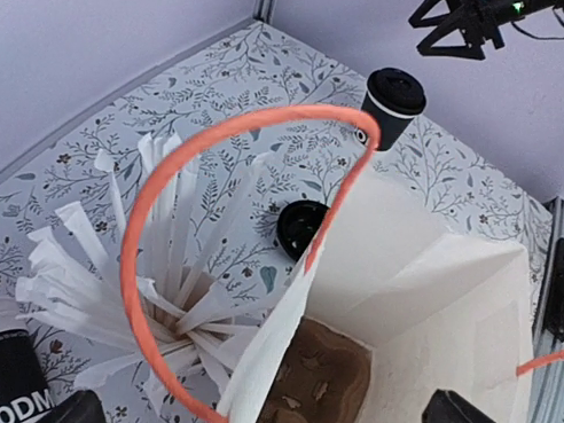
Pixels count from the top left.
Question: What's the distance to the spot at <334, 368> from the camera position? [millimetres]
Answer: Somewhere near 377 millimetres.

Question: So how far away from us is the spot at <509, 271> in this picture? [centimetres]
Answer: About 19.5 centimetres.

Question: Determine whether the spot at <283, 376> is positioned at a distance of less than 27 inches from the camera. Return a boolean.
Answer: True

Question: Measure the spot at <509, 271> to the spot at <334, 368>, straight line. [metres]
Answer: That's roughly 0.234 metres.

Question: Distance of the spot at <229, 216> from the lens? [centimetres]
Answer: That's 27.6 centimetres.

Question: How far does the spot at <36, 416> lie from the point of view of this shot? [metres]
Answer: That's 0.253 metres.

